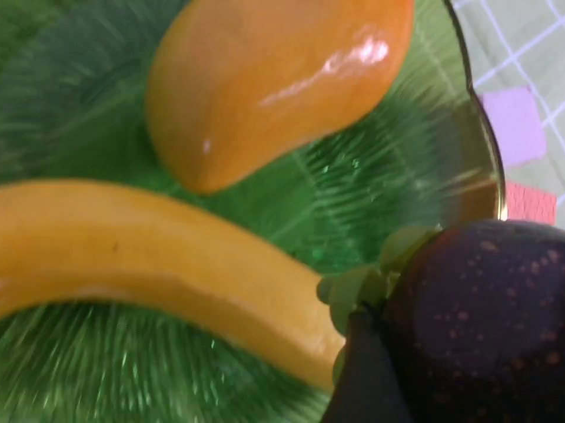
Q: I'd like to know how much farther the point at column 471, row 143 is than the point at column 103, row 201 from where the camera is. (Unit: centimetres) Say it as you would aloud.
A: nine centimetres
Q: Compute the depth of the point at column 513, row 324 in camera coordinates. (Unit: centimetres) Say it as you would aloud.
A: nine centimetres
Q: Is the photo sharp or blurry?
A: The photo is somewhat soft and blurry, with bright glare on shiny surfaces.
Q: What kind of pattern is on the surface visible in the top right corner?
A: A pale grid of lines
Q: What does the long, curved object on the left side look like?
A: A banana
